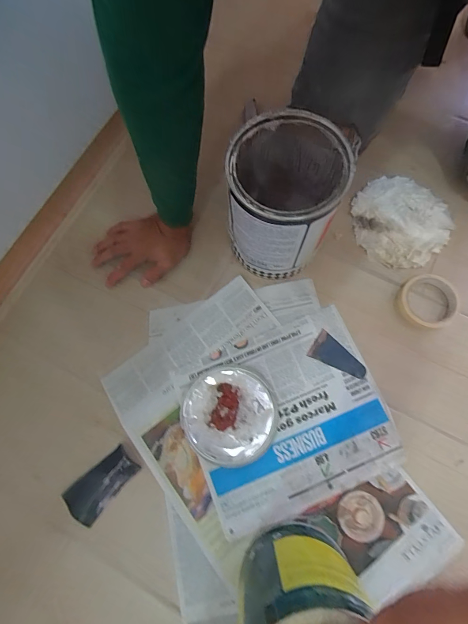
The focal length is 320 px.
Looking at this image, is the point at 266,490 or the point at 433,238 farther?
the point at 433,238

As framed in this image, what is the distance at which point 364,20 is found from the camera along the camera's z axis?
42.6 cm

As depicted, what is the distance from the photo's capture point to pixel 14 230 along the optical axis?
0.49 m

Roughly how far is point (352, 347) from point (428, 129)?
19.62 inches

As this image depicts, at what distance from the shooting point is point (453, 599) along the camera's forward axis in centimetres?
20.9

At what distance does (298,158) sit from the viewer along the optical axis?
50.1 cm

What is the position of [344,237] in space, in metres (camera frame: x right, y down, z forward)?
(0.204, -0.138, 0.584)

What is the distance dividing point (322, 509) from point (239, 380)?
22.7 cm

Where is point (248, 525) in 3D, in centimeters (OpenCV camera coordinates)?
(2.2, 31.8, 47.1)

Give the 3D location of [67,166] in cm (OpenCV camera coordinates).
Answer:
(-27.6, -24.2, 52.6)

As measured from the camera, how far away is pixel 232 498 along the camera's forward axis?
0.48 metres

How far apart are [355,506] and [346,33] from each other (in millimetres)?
680

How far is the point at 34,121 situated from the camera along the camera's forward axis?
408mm

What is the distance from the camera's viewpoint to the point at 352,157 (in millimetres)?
401

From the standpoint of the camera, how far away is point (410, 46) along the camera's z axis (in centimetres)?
43.3

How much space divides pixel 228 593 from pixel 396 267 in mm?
581

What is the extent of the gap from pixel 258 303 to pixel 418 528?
412mm

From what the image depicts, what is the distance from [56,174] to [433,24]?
571 mm

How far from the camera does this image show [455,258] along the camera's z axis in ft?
1.97

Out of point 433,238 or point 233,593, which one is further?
point 433,238

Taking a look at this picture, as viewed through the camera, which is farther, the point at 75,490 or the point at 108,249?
the point at 108,249
